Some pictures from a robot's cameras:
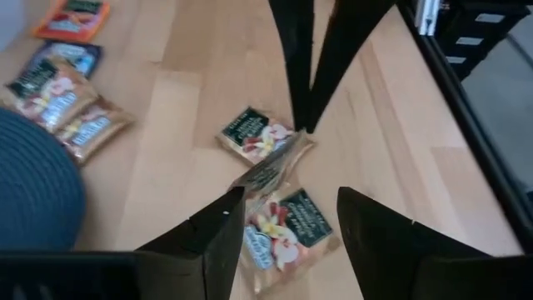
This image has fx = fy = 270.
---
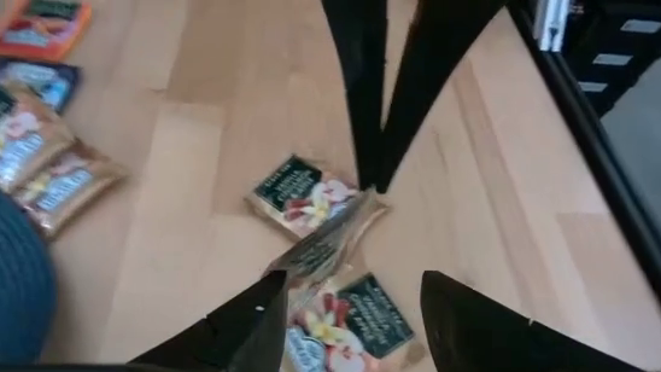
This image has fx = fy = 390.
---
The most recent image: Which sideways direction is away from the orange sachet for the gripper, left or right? right
